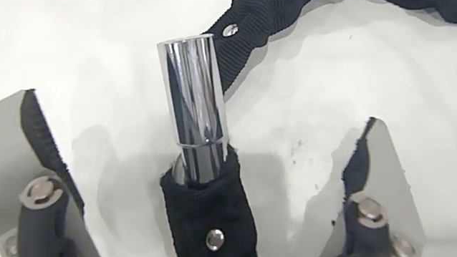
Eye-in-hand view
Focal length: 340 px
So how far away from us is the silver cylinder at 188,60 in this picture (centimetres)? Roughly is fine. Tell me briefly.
The silver cylinder at 188,60 has a depth from the camera of 11 cm.

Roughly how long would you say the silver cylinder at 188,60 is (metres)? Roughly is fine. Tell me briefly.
The actual length of the silver cylinder at 188,60 is close to 0.05 m.

